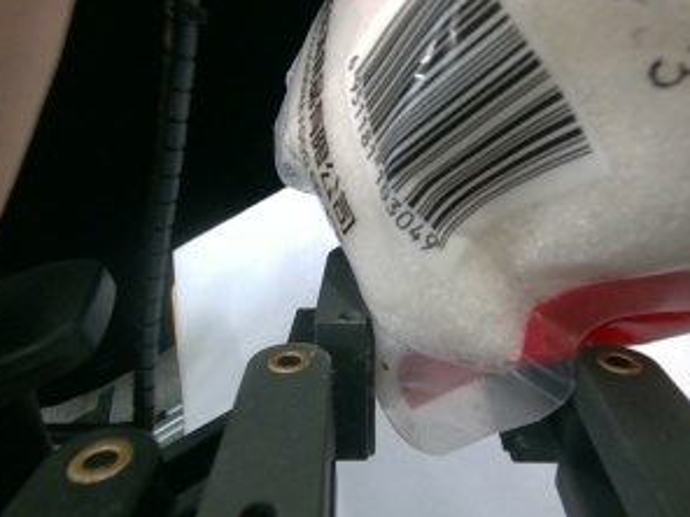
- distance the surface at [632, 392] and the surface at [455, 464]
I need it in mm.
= 131
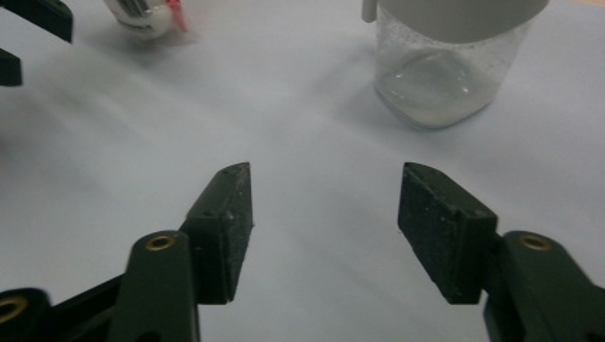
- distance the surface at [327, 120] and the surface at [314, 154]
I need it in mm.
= 31
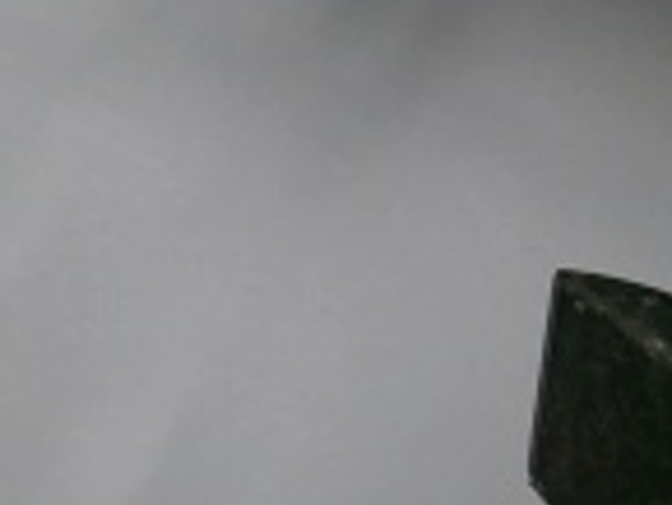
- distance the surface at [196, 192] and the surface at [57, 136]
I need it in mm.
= 35
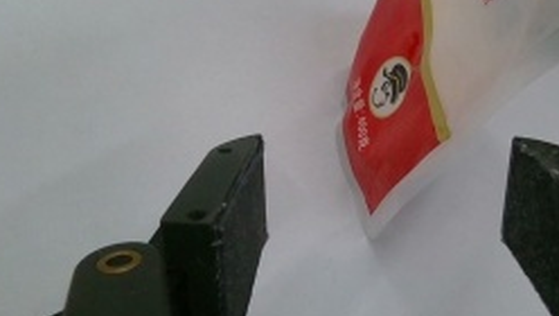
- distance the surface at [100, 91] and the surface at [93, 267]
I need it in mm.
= 127
